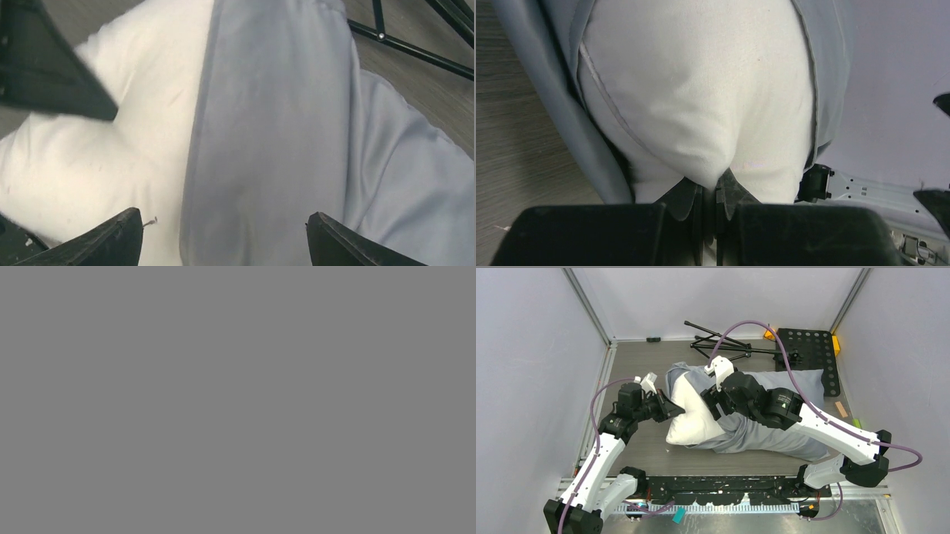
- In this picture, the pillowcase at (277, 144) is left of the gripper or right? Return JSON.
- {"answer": "right"}
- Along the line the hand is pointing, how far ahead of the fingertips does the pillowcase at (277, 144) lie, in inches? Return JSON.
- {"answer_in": 3.4}
